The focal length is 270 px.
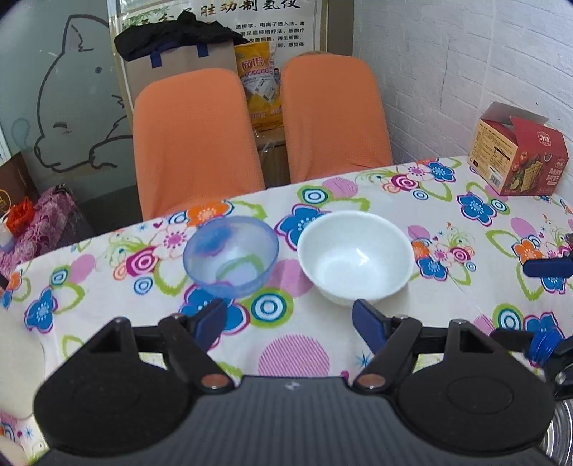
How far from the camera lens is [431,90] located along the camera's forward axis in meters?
0.708

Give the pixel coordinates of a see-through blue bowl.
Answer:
[231, 256]

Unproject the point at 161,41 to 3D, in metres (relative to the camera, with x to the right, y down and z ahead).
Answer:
(-0.462, -0.678, 0.643)

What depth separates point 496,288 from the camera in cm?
25.6

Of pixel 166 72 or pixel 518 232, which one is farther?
pixel 166 72

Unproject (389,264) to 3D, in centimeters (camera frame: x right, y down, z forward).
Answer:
(9.9, 2.6, 27.2)

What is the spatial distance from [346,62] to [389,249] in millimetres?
733

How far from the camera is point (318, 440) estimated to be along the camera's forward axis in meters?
0.041

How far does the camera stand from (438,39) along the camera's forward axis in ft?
1.881

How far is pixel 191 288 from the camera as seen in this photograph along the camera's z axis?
27.3cm

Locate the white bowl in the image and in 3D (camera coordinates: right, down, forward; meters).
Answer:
[354, 256], at (0.067, 0.020, 0.301)

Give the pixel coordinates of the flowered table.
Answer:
[447,214]

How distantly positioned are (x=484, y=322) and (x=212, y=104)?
0.742 meters

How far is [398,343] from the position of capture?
0.257 feet

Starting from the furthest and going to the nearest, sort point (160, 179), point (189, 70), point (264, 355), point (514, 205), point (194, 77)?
point (189, 70) > point (160, 179) > point (194, 77) > point (514, 205) > point (264, 355)

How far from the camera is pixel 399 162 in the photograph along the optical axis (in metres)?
1.014

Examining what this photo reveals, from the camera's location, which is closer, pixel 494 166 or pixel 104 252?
pixel 104 252

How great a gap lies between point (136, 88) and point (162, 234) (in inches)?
30.41

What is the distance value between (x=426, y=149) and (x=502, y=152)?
1.698ft

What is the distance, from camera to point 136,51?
0.632 m
